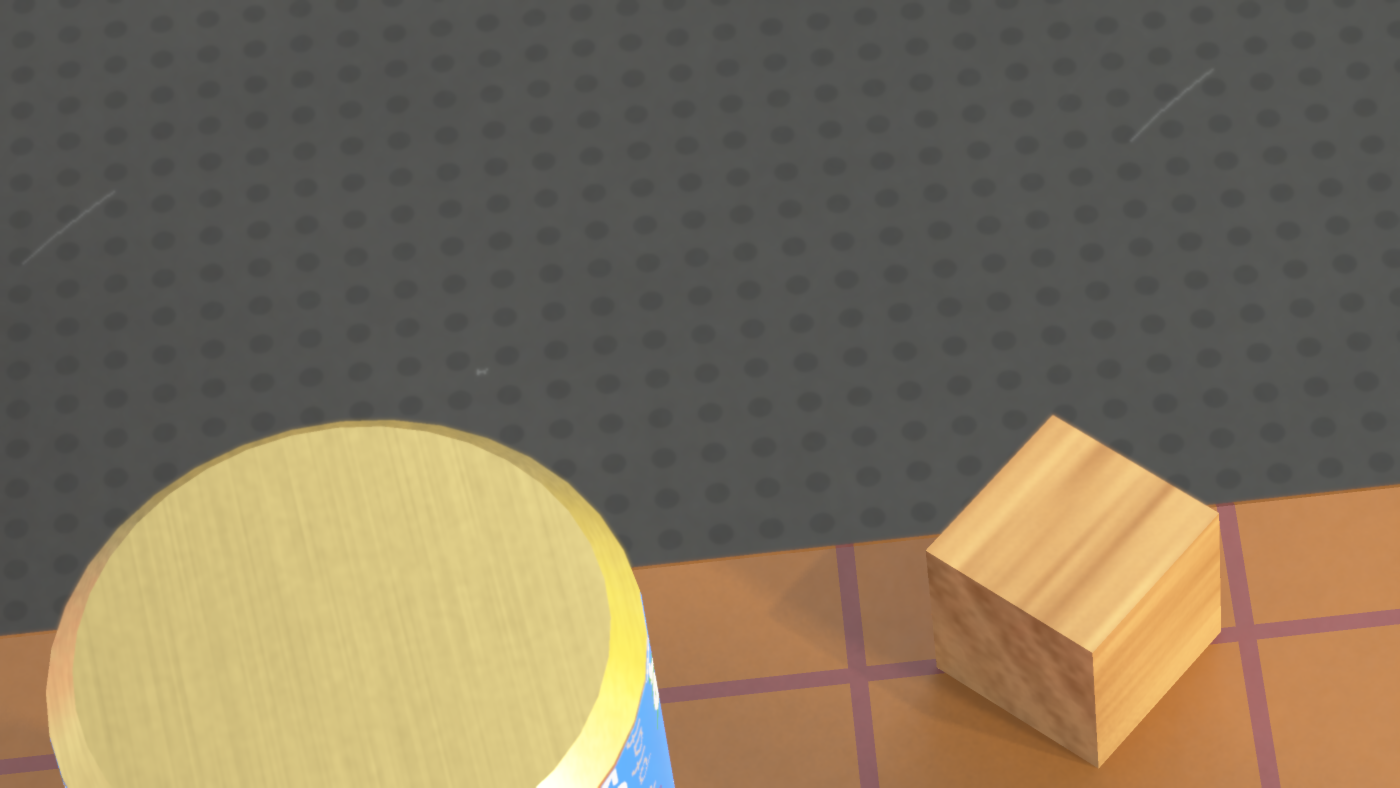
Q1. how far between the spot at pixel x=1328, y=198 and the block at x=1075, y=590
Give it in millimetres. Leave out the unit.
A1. 910

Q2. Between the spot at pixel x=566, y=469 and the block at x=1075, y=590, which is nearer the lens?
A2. block at x=1075, y=590

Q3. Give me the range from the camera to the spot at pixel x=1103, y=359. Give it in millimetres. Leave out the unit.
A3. 1588

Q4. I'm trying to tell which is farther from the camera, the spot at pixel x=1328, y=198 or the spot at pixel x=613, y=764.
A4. spot at pixel x=1328, y=198

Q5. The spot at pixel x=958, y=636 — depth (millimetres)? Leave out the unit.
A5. 742

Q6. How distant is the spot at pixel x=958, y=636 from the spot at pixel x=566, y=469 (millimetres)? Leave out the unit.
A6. 843

